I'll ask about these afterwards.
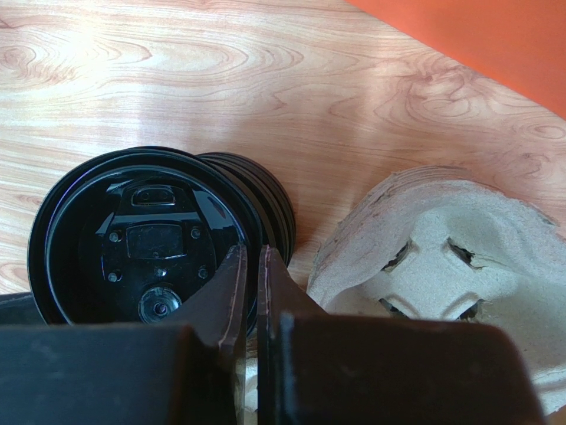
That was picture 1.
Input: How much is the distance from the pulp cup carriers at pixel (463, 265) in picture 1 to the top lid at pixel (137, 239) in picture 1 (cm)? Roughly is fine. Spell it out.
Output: Fifteen centimetres
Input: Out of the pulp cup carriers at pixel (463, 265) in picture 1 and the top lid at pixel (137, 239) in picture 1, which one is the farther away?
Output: The pulp cup carriers
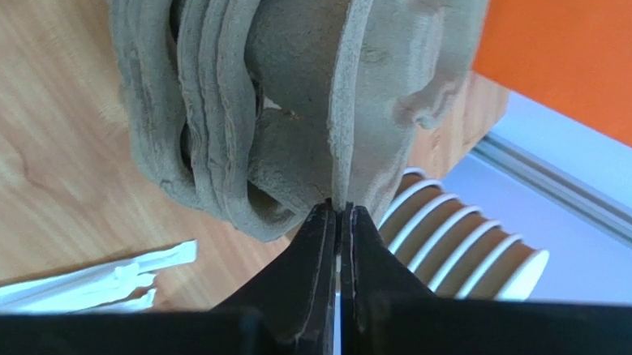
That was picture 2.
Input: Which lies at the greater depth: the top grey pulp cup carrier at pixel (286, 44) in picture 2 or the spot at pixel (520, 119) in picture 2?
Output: The spot at pixel (520, 119) in picture 2
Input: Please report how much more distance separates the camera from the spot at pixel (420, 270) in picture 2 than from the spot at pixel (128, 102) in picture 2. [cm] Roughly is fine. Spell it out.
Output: Nine centimetres
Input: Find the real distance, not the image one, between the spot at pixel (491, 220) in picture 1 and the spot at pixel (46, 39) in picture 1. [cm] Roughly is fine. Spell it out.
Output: Twenty-eight centimetres
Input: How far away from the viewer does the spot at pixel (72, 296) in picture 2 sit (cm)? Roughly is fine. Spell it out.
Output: Twenty-eight centimetres
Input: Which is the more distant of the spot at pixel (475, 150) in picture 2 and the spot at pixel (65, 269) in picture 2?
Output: The spot at pixel (475, 150) in picture 2
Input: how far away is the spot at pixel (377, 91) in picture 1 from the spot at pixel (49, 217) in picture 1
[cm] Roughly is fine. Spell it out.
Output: Seventeen centimetres
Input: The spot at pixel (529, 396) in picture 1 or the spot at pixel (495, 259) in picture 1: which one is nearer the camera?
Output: The spot at pixel (529, 396) in picture 1
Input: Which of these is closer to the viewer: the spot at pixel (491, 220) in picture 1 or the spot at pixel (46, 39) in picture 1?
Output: The spot at pixel (491, 220) in picture 1
